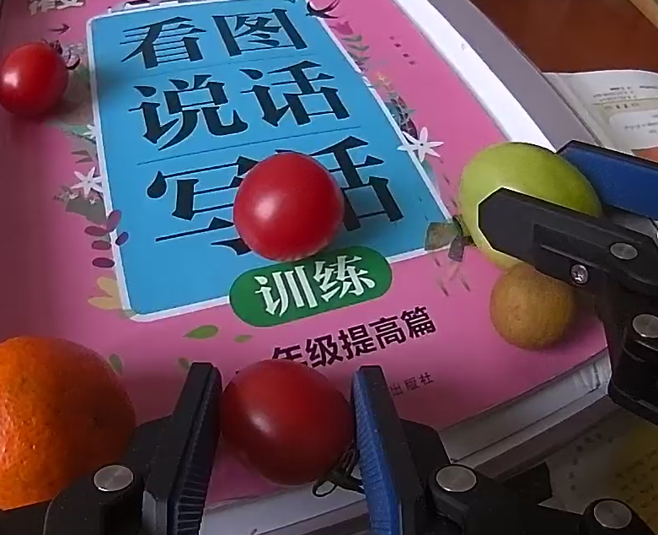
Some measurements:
- depth diff point (398, 229) - point (649, 413): 0.090 metres.
- distance camera to point (593, 121): 0.256 metres.
- point (592, 317) camera depth: 0.168 metres.
- range to point (405, 199): 0.183 metres.
- depth at point (612, 31): 0.348 metres.
- distance from point (405, 199) to point (592, 317): 0.081 metres.
- point (593, 121) / point (396, 289) distance: 0.180 metres.
- point (396, 289) camera range: 0.163 metres.
